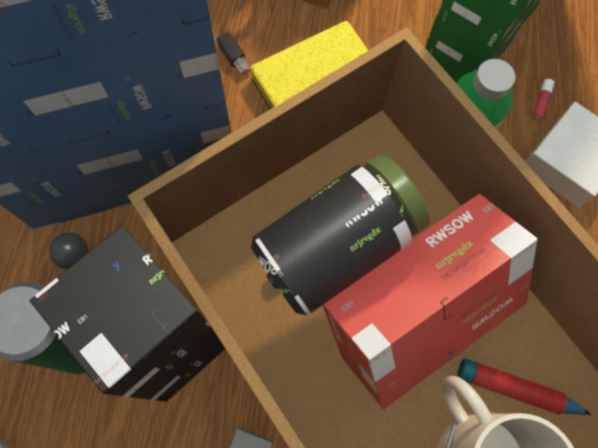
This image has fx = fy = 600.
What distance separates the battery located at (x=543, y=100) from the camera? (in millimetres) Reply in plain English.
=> Looking through the camera, the battery located at (x=543, y=100) is about 592 millimetres away.
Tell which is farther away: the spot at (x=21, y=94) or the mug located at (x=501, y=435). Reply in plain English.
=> For the spot at (x=21, y=94) versus the mug located at (x=501, y=435), the deeper object is the mug located at (x=501, y=435).
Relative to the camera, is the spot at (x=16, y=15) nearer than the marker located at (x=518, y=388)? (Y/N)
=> Y
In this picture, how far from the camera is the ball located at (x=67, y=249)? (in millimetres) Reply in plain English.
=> In this image, the depth of the ball located at (x=67, y=249) is roughly 512 millimetres.
